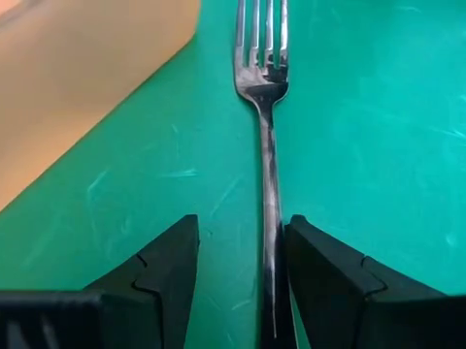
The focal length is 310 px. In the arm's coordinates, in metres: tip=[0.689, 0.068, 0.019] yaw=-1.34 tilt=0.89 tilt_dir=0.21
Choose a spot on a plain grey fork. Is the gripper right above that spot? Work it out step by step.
Plain grey fork: pixel (261, 80)
Spot straight below the gripper: (238, 230)
Offset right in the picture ≈ 0.013 m
Offset up in the picture ≈ 0.068 m
Picture right, in the arm's axes = (cos(yaw), sin(yaw)) = (cos(-1.34), sin(-1.34)) = (0.229, -0.973)
Picture up, in the arm's axes = (-sin(yaw), cos(yaw)) = (0.973, 0.229)
Move = offset right * picture right + offset up * picture up = 0.013 * (0.229, -0.973) + 0.068 * (0.973, 0.229) = (0.069, 0.003) m
Target = tip + move = (0.689, 0.068) + (0.069, 0.003) = (0.758, 0.071) m
Distance to move = sqrt(0.069^2 + 0.003^2) = 0.069 m
Lined up (within 0.02 m)? 0.069 >= 0.02, so no
